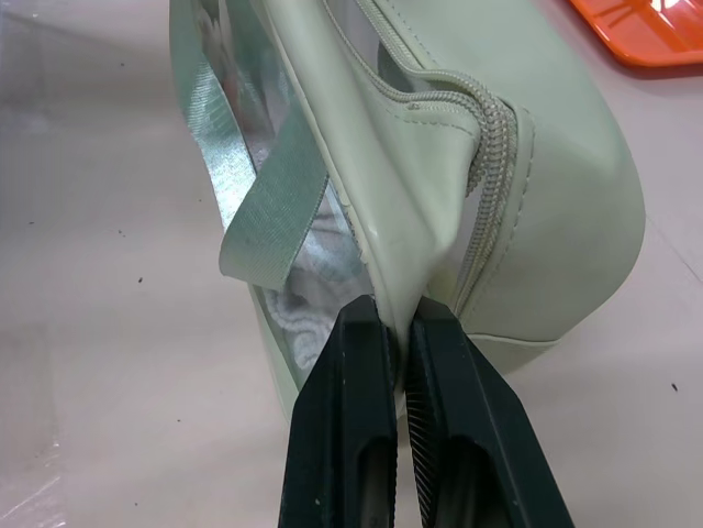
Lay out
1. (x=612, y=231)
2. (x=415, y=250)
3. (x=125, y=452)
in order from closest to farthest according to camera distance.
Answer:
(x=415, y=250) → (x=612, y=231) → (x=125, y=452)

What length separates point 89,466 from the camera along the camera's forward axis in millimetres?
185

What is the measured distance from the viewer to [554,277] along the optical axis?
0.358 ft

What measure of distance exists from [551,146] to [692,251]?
26.1 centimetres

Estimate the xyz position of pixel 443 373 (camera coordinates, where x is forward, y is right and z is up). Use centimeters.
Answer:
(6.6, 1.5, -1.7)

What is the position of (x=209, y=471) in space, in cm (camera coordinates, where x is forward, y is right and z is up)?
(18.9, -6.0, -9.1)

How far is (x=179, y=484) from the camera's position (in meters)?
0.185

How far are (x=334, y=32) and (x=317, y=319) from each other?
0.118 metres

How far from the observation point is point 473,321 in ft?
0.380

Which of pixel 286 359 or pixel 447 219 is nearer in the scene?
pixel 447 219

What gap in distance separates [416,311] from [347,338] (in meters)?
0.016

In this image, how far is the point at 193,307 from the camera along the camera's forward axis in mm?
224

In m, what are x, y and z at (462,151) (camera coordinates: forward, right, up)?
(0.086, 0.024, 0.023)

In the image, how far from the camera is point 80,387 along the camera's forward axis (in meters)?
0.200

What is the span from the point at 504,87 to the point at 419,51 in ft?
0.073

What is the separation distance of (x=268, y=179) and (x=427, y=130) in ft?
0.150

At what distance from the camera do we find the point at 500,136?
0.086 meters

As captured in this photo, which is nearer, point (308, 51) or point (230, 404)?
point (308, 51)

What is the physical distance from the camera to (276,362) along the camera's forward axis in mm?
214

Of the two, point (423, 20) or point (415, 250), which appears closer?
point (415, 250)

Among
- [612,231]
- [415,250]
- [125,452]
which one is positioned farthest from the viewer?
[125,452]

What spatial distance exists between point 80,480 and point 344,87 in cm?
19.4

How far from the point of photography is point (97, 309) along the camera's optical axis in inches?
8.61
